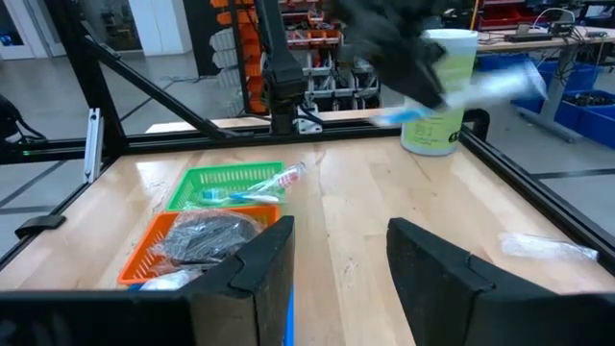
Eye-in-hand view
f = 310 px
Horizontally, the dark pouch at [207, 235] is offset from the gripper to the left.
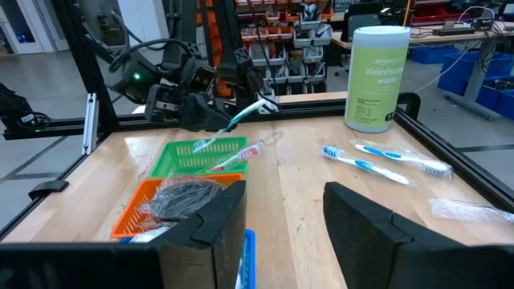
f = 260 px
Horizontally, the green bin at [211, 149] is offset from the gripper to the left.
